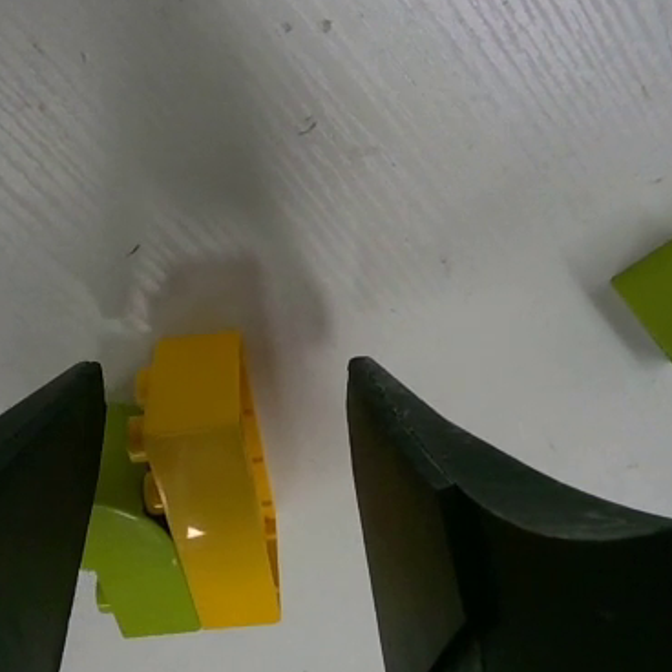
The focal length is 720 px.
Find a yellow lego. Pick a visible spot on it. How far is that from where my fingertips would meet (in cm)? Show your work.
Where the fingertips would meet: pixel (224, 374), depth ≈ 14.9 cm
Yellow lego: pixel (196, 435), depth ≈ 13.2 cm
Forward = object depth - fingertip depth = 13.2 - 14.9 = -1.7 cm
Right of the fingertips ≈ -0.5 cm
Down from the fingertips ≈ 0.9 cm
Distance = sqrt(forward^2 + right^2 + down^2) = sqrt((-1.7)^2 + (-0.5)^2 + 0.9^2) = 2.0 cm
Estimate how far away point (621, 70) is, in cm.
13.3
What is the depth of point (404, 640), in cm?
9.5
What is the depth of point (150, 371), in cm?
14.9
